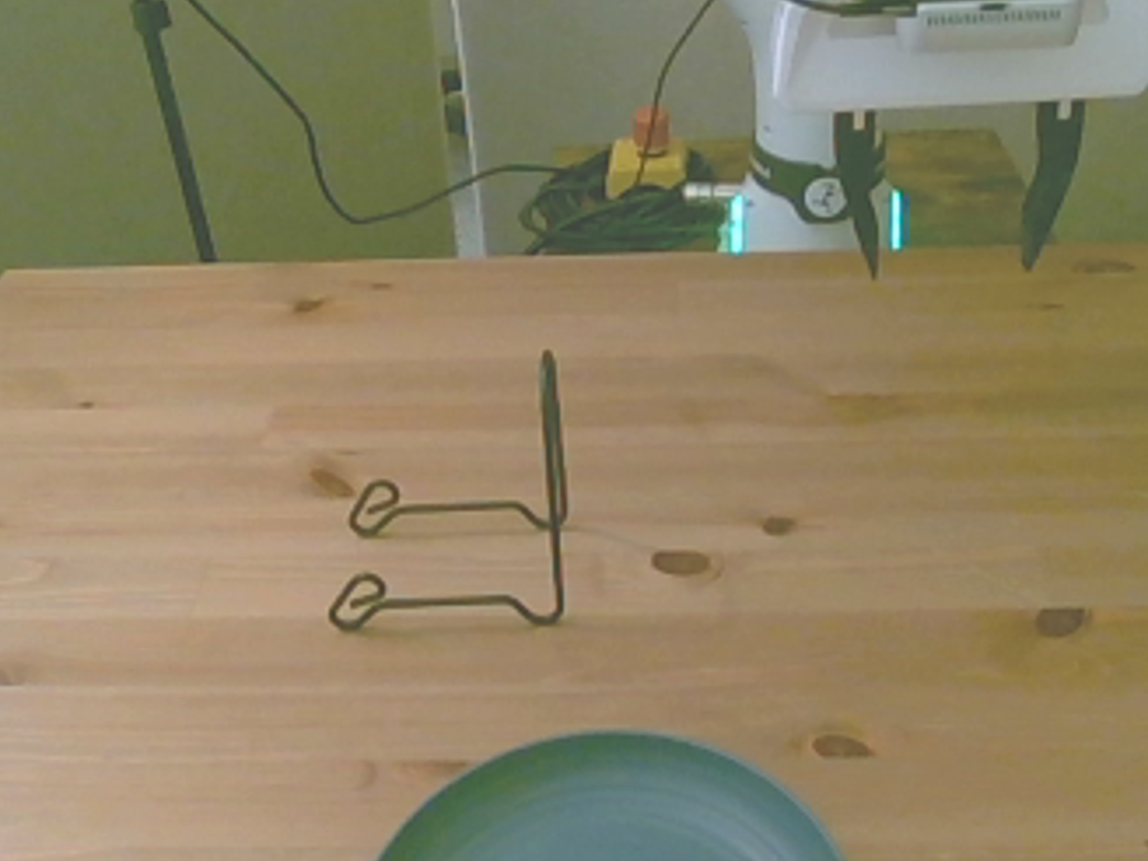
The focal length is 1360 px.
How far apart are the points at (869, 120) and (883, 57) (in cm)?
3.6
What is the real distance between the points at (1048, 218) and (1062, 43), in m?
0.098
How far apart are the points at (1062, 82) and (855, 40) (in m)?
0.109
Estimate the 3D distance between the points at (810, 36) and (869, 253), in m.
0.129
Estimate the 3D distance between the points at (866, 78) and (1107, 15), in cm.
12.4
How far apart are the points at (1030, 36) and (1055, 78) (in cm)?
2.6
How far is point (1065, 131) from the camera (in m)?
0.720
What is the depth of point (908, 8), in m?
0.689
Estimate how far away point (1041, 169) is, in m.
0.730
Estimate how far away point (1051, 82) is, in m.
0.701
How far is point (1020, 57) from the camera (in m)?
0.696
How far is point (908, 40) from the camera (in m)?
0.694
